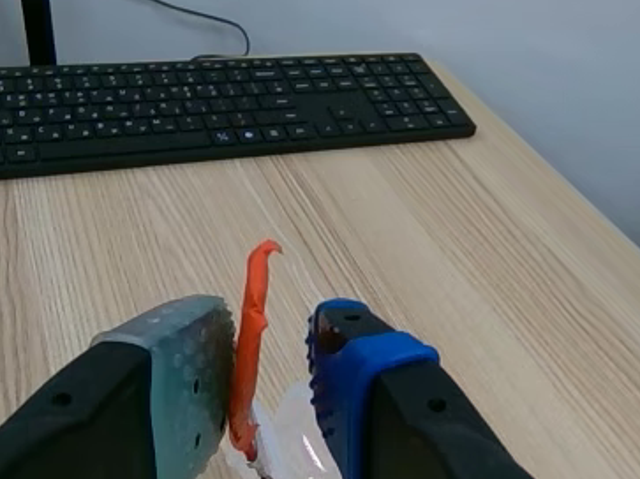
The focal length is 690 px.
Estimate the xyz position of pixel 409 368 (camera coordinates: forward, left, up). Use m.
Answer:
(0.094, -0.012, -0.018)

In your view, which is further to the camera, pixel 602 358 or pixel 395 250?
pixel 395 250

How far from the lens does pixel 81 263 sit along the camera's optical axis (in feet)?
1.288

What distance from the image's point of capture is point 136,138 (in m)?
0.476

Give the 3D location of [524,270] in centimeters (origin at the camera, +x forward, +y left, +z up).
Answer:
(44.5, -13.2, -2.0)

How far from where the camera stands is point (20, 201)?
42.7 cm

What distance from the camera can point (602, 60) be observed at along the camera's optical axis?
0.632 meters

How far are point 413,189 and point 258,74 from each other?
16.0 cm

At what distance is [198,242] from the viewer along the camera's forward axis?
1.380 feet

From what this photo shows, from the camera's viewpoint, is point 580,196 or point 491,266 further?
point 580,196

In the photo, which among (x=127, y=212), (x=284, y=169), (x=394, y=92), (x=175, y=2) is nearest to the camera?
(x=127, y=212)

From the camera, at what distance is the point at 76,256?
39.7 cm

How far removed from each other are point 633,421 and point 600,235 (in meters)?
0.169

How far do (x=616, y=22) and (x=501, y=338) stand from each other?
36.4cm

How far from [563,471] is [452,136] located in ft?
0.994

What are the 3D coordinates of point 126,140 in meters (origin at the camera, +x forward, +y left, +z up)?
(0.474, 0.130, 0.066)

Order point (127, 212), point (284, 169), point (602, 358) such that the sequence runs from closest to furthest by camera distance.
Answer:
point (602, 358), point (127, 212), point (284, 169)

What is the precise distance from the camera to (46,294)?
0.371m

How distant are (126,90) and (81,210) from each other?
0.123m

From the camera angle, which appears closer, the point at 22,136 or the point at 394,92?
the point at 22,136

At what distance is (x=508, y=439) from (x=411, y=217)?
0.590 feet

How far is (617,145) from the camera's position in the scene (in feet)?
2.180

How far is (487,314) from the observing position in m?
0.407
